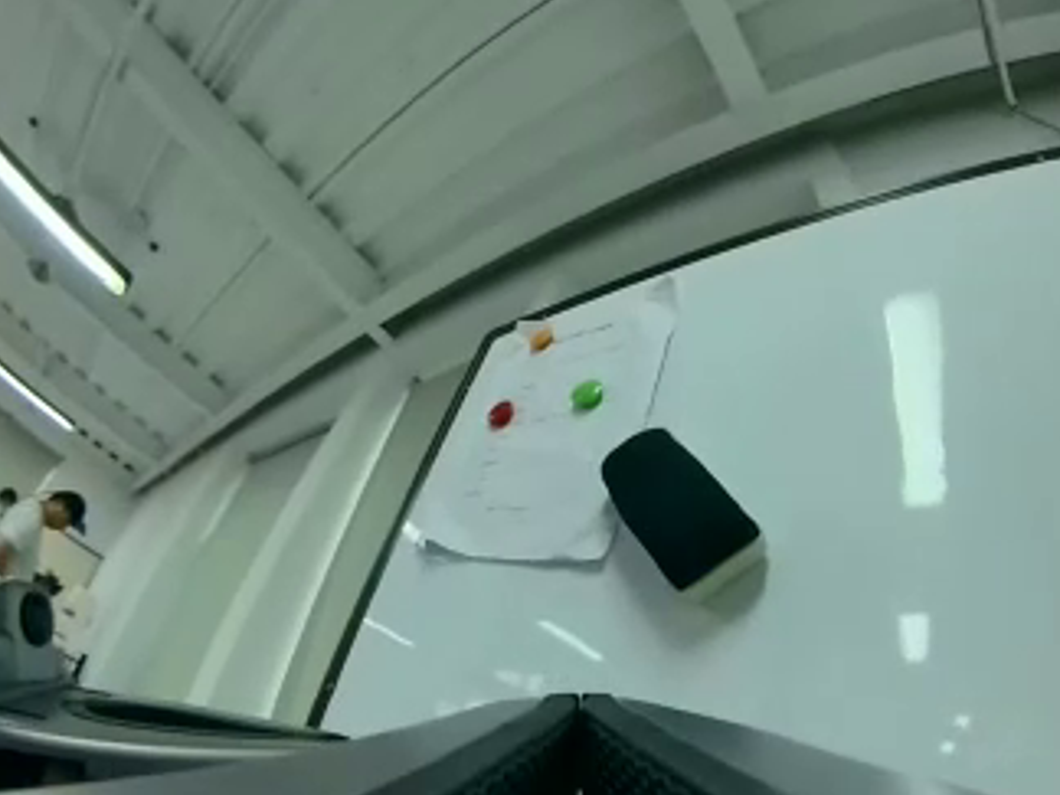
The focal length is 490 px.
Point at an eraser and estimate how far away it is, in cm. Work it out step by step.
Pixel: (682, 502)
Endpoints: (638, 543), (719, 482)
Span in pixels = √((719 - 638)² + (543 - 482)²) = 101 px
Actual span ≈ 5.4 cm
Distance from the camera = focal length × actual span / span in pixels = 490 × 5.4 / 101 = 26.2 cm
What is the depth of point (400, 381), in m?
2.028
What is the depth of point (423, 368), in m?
2.029
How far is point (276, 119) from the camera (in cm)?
150.1
